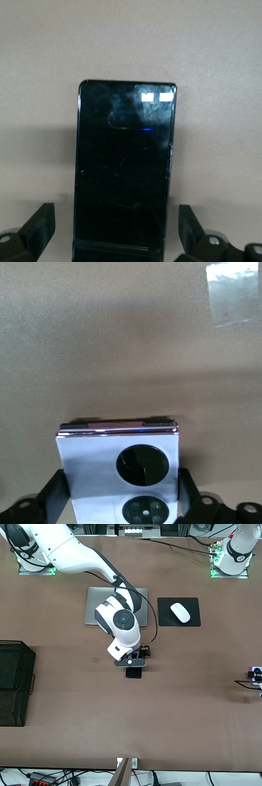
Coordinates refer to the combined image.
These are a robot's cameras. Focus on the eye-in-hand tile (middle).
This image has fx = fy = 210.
### Measure point <31, 270> to the lilac phone located at <103, 459>, straight line. Answer in cm.
10.9 centimeters

### Need depth of point <103, 428> from the camera. Answer in cm.
12.6 centimeters

### Tell me how far it is between point <180, 345> and point <233, 410>. Answer in cm.
5.2 centimeters

### Point <83, 411> is how far from point <189, 390>, in cm?
6.6 centimeters

### the lilac phone located at <103, 459> vs point <31, 270>, which is further away
the lilac phone located at <103, 459>

### Give me the depth of point <233, 410>. Answer in cm.
12.5 centimeters

